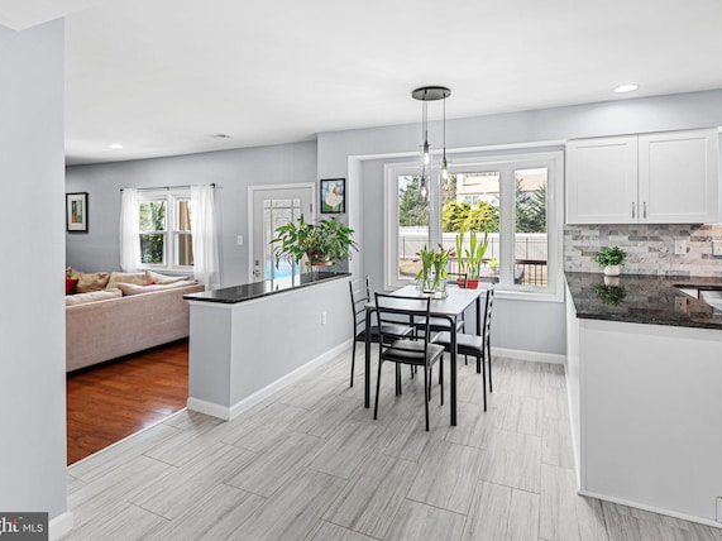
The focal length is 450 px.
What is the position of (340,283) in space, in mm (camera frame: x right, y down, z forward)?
(-215, 140, 4741)

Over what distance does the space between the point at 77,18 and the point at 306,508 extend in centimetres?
277

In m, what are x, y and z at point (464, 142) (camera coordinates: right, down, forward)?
(1.02, -1.27, 4.39)

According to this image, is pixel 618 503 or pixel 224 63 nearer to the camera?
pixel 618 503

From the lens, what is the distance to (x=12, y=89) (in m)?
1.70

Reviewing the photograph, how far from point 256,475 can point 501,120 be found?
12.0 feet

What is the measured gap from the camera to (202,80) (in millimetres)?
3373

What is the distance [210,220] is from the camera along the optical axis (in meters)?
6.33

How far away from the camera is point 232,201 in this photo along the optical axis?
6.31 meters

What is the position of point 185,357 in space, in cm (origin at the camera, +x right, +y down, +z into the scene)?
(-186, 92, 475)

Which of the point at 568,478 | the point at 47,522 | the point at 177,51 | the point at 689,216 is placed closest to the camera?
the point at 47,522

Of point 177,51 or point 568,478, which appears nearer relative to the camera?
point 568,478

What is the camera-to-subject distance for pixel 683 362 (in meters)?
1.99

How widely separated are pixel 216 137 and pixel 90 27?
2946 mm

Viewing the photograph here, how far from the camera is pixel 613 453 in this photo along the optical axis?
2.13 metres

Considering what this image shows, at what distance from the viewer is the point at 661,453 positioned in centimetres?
204

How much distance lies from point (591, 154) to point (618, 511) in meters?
2.89

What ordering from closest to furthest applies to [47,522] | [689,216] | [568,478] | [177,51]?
[47,522] → [568,478] → [177,51] → [689,216]

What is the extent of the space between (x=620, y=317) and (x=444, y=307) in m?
1.32

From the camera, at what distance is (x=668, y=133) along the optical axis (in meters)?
3.62

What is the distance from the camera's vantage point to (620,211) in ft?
12.4

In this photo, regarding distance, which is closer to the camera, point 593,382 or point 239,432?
point 593,382

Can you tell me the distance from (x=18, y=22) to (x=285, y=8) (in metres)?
1.15
